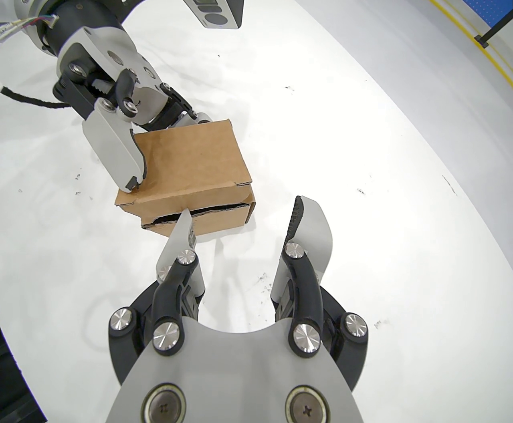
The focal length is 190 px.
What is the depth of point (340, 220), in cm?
23.6
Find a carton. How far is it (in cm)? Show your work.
Position in the image: (192, 176)
Endpoints: (117, 192), (248, 171)
Span in the image = sqrt((248 - 117)^2 + (192 - 171)^2) = 133 px
Physical span: about 8.0 cm
Depth = focal length * physical span / span in the image = 190 * 8.0 / 133 = 11.4 cm
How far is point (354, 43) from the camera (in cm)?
121.9
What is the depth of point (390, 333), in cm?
21.1
